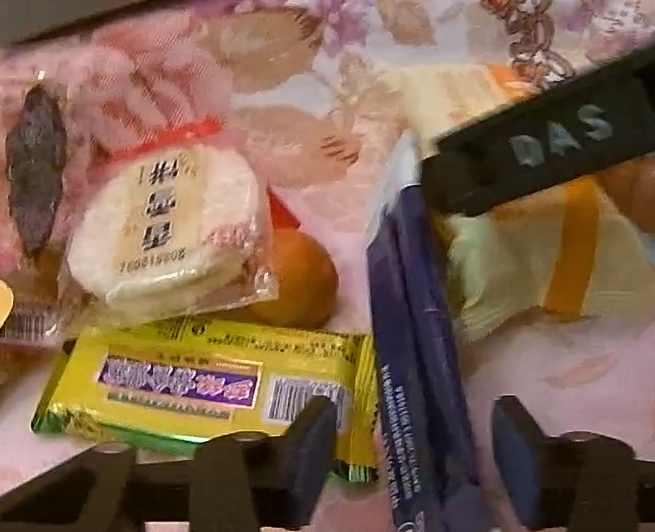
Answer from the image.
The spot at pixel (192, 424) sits 17.5 cm from the camera.
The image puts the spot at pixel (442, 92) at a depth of 23.3 cm.
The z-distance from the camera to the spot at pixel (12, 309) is 18.2 cm.
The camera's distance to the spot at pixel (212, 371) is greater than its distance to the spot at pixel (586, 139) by 9.4 cm.
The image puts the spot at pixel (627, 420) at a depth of 17.4 cm.
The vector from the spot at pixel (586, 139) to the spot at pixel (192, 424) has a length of 13.3 cm.
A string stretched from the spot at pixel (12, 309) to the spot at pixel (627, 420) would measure 19.8 cm.
